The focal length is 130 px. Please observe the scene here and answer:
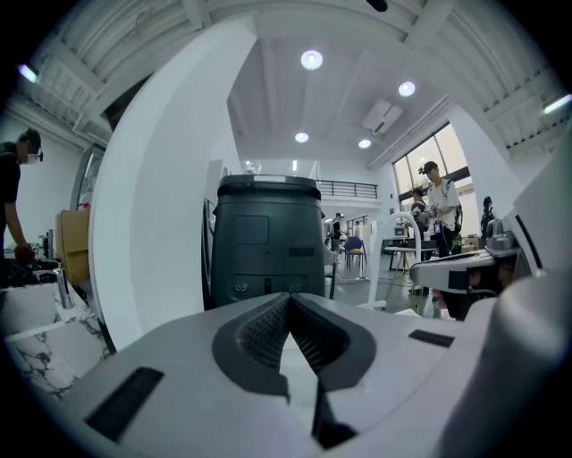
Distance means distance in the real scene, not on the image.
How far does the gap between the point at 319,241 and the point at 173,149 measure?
2.023ft

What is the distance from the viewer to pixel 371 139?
4759 millimetres

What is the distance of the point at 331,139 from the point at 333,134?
281 mm

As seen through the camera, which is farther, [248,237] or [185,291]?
[248,237]

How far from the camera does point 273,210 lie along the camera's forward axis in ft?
1.896

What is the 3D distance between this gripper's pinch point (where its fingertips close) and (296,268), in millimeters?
475

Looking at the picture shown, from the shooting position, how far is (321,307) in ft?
0.262

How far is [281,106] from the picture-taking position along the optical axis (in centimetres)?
408.7

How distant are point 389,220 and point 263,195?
0.479 metres

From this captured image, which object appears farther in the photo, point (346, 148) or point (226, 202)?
point (346, 148)

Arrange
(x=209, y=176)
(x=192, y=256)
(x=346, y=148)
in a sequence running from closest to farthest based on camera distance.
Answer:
(x=192, y=256) < (x=209, y=176) < (x=346, y=148)

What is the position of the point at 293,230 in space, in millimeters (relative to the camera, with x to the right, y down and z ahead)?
(25, 17, 582)

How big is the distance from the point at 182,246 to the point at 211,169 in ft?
6.082

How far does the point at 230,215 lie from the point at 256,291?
0.351 meters

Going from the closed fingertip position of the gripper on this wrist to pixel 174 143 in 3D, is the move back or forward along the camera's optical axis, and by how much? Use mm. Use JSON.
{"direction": "forward", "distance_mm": 118}

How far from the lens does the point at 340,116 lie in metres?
4.238

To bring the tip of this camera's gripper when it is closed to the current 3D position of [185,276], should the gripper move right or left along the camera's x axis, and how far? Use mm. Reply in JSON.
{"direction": "left", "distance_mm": 280}

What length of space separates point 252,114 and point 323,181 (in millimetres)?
4108

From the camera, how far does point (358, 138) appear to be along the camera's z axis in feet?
16.599

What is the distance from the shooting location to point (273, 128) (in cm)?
503.2

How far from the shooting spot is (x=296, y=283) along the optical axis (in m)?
0.560

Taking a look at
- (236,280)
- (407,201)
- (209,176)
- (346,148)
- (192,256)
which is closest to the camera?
(192,256)

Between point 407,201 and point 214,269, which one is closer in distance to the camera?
point 214,269

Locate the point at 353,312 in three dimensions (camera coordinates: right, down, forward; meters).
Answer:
(0.039, 0.052, 0.069)

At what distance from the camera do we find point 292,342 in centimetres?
28.8

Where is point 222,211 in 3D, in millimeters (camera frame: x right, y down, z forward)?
(-301, -68, 579)

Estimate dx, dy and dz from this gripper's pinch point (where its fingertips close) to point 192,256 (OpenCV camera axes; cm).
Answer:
(-28.0, 3.2, 22.4)
